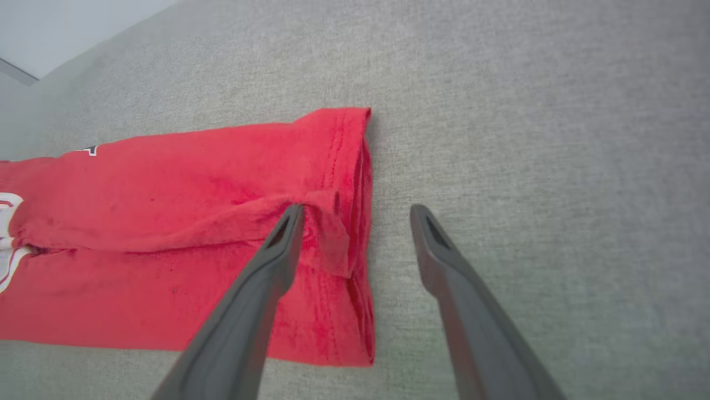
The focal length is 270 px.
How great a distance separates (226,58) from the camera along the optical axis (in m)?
0.234

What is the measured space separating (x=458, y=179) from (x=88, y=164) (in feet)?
0.989

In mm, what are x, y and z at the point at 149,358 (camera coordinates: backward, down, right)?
(-161, 101, -126)

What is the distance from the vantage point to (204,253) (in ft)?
0.548

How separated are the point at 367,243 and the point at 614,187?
0.111 meters

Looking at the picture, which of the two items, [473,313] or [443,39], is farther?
[443,39]

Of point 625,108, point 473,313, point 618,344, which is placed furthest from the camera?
point 625,108

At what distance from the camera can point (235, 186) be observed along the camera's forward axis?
0.547ft

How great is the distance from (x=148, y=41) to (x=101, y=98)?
0.089 m

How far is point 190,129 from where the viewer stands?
209 millimetres

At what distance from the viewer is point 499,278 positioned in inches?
4.49

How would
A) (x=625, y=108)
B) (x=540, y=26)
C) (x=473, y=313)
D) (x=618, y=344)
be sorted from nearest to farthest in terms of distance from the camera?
1. (x=473, y=313)
2. (x=618, y=344)
3. (x=625, y=108)
4. (x=540, y=26)

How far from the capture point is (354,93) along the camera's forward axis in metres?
0.168

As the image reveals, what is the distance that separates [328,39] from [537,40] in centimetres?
13.5

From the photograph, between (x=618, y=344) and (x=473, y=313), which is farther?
(x=618, y=344)

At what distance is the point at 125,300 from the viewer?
6.89 inches

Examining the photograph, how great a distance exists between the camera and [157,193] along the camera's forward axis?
0.188 m

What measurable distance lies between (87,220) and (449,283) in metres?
0.271

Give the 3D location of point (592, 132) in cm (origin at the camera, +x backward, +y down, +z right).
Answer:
(-12.0, -2.9, 11.1)

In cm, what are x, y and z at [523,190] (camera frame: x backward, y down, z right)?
(-12.1, -0.3, 7.8)

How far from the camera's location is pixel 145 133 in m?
0.231

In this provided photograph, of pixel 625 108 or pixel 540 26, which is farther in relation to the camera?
pixel 540 26

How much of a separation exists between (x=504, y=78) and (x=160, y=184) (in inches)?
9.01
